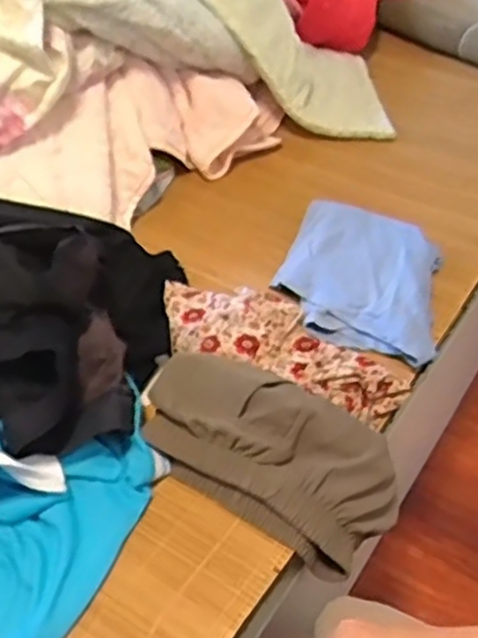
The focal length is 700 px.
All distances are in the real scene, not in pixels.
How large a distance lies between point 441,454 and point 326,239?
53.3 cm

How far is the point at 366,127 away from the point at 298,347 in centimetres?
61.1

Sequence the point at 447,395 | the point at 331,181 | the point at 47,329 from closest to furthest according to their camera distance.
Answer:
the point at 47,329 → the point at 331,181 → the point at 447,395

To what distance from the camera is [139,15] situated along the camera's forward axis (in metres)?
1.02

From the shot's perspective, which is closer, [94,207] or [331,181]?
[94,207]

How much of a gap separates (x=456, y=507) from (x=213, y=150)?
760mm

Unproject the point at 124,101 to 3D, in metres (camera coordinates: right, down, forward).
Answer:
(-0.176, -0.337, 1.124)

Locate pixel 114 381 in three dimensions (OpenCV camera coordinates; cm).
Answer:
(-13.7, 6.9, 80.0)

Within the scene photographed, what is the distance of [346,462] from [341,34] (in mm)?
1040

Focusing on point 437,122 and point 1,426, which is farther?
point 437,122

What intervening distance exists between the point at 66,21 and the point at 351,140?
55.8 centimetres

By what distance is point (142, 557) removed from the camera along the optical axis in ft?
2.49

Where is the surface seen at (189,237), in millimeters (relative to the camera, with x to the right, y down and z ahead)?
(-76, -127, 1120)

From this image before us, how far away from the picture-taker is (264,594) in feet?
2.36

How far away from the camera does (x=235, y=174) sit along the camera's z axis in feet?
4.02

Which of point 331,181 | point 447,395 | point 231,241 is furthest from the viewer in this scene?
point 447,395

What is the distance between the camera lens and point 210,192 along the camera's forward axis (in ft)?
3.90

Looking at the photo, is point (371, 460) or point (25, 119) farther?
point (25, 119)

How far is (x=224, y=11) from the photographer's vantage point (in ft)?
4.14

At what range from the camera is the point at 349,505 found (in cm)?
78.0

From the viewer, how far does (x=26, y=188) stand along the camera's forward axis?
3.194ft

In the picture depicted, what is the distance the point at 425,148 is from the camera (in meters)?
1.32

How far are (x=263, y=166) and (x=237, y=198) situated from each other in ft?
0.34
